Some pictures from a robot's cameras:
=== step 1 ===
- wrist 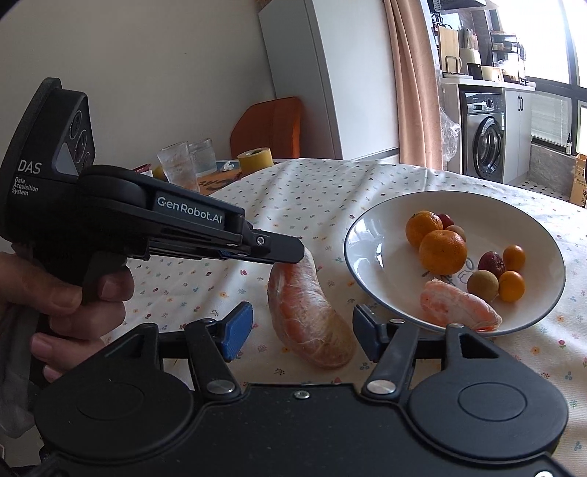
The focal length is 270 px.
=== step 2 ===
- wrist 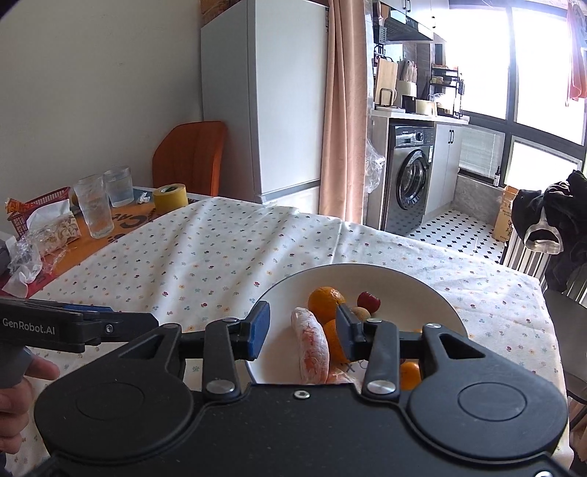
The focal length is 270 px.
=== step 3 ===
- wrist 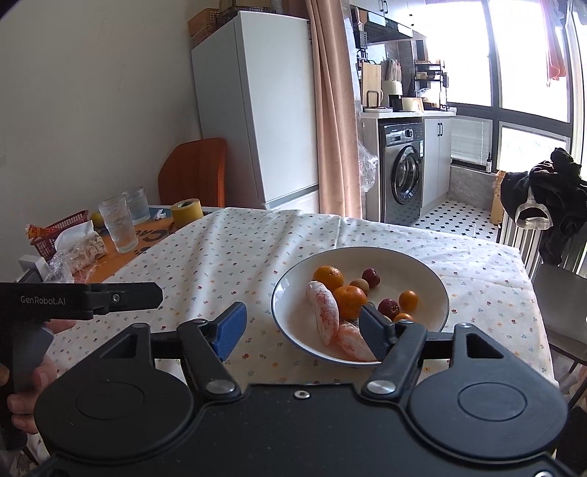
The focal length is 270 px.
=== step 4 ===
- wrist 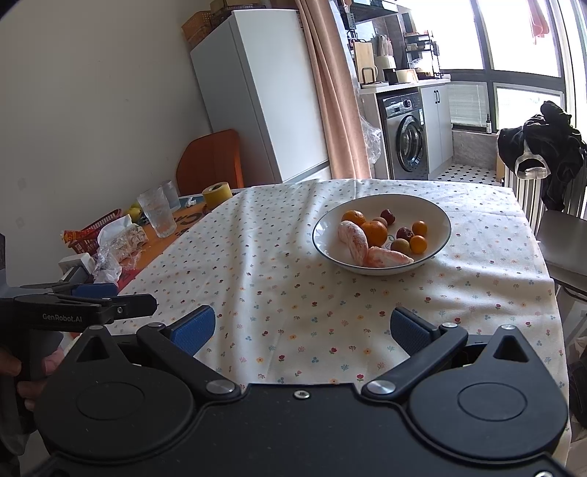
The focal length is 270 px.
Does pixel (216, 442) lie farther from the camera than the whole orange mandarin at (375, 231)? No.
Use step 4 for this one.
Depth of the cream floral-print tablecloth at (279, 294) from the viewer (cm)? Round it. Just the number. 38
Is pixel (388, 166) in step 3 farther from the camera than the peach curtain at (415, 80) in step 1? Yes.
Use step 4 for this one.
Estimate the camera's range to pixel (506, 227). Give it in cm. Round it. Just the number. 36
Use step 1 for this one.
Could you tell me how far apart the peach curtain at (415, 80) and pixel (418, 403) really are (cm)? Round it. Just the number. 129
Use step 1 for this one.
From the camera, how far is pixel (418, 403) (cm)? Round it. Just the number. 5
